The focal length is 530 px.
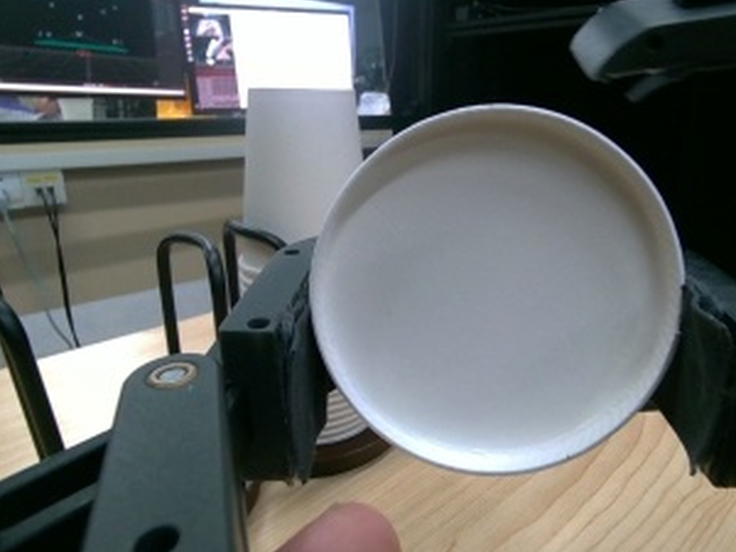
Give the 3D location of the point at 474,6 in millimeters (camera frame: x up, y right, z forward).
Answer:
(693, 275, 1332)

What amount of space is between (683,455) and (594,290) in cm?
27.3

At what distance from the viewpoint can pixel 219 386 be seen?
0.072 m

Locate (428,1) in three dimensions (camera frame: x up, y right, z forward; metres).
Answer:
(0.692, 0.153, 1.318)

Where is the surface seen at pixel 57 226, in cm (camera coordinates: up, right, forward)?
(12.0, -74.4, 137.1)

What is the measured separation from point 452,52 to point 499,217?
4.682 ft

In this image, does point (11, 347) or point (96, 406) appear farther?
point (96, 406)

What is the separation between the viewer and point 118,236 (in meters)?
1.471

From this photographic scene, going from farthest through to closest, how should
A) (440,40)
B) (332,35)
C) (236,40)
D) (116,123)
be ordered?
(332,35) > (236,40) > (440,40) > (116,123)

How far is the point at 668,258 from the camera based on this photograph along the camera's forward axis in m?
0.082

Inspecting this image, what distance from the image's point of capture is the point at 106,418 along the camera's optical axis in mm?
358

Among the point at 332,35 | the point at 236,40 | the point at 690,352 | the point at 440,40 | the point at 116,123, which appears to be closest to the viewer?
the point at 690,352

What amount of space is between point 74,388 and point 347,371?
0.368m

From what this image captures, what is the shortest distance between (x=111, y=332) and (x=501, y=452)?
1885mm

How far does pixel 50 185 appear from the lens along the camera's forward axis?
1336 mm

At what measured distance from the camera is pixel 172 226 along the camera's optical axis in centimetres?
156.2

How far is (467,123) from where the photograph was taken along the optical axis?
0.288ft

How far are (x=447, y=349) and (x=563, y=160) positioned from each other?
1.48 inches

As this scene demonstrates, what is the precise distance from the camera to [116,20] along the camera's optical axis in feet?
5.458

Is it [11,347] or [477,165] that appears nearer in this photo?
[477,165]

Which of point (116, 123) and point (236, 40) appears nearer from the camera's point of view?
point (116, 123)

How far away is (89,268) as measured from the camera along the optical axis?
1.439 metres

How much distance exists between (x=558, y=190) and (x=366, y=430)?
247mm
